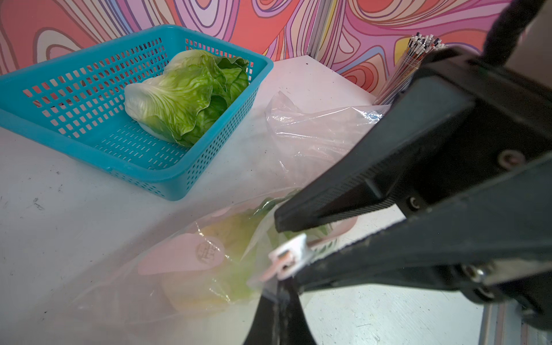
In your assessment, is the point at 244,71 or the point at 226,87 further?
the point at 244,71

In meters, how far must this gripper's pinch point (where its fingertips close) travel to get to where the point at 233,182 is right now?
0.250

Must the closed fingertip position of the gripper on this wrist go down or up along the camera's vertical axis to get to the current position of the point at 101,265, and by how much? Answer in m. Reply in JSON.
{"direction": "down", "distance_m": 0.055}

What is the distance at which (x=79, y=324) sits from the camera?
0.192 m

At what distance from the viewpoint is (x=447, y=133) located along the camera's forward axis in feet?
0.248

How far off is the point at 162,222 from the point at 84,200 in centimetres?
11.1

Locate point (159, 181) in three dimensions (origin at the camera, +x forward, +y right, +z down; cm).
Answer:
(19.3, -11.8, 1.2)

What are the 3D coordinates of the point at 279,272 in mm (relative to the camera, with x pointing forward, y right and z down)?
(86, 1, 43)

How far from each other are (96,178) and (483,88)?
411 millimetres

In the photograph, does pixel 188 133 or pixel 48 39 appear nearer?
pixel 188 133

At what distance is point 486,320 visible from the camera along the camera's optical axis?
0.271 meters

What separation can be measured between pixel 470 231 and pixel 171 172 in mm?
217

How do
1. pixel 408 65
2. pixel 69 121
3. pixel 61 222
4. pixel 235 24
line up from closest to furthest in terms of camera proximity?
pixel 61 222
pixel 69 121
pixel 408 65
pixel 235 24

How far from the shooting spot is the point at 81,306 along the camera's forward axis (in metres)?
0.201

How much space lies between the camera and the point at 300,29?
711 mm

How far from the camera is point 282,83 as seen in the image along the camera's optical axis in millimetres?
585

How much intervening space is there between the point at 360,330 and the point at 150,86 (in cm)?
42.7

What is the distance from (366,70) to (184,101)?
66.5cm

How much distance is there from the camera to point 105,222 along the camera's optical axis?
254mm

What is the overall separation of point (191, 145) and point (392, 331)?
14.45 inches

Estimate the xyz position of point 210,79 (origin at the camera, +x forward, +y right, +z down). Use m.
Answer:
(0.298, -0.104, -0.130)

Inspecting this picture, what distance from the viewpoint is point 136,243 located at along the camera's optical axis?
0.246 m

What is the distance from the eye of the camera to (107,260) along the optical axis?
22.9cm

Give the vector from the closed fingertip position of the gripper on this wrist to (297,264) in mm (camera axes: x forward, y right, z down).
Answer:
(-11, 9, -12)

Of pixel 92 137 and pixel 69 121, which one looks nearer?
pixel 69 121

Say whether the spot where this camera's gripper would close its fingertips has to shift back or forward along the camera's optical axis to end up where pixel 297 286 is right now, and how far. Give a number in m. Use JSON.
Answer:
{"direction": "back", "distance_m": 0.019}

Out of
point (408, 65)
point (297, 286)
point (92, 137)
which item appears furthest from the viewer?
point (408, 65)
